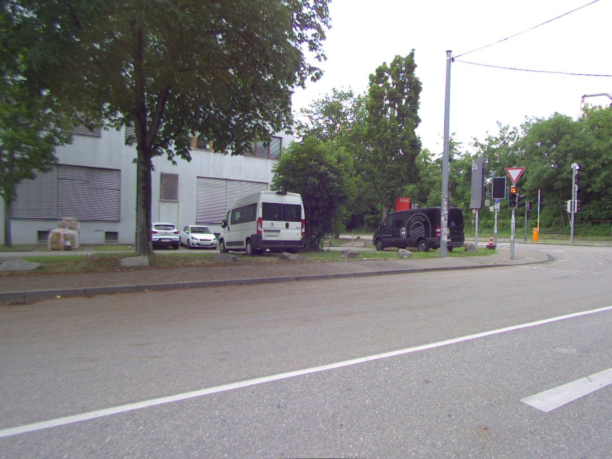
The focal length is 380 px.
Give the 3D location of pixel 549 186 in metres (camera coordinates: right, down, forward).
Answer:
(30.16, -5.17, 45.10)

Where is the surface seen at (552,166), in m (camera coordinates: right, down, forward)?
(29.05, -7.12, 42.83)

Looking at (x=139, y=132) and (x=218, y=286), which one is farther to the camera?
(x=139, y=132)

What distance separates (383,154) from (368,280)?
61.2ft

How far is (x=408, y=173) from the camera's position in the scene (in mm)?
28816

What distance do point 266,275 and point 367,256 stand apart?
5973mm

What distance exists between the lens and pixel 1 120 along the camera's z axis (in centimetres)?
1875

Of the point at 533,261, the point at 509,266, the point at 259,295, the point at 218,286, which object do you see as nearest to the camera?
the point at 259,295

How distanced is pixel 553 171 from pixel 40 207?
4446 centimetres

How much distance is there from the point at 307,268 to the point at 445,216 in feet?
27.7

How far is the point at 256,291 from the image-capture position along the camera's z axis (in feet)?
28.1

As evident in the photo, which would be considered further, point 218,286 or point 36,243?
point 36,243

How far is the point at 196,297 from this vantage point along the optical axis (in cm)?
797

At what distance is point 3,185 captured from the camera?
20352mm

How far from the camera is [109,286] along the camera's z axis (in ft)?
27.8

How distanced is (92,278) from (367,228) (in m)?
58.9

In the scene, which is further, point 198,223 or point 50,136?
point 198,223

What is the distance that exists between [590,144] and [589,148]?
4.79 m

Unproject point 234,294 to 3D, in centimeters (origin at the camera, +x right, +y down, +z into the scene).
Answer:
(-151, 134, 814)

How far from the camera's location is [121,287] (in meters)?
8.58

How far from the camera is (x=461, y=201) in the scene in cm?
5017

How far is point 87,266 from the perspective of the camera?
35.8 ft

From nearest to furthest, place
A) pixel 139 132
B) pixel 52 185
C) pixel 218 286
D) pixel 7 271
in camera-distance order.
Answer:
pixel 218 286 < pixel 7 271 < pixel 139 132 < pixel 52 185
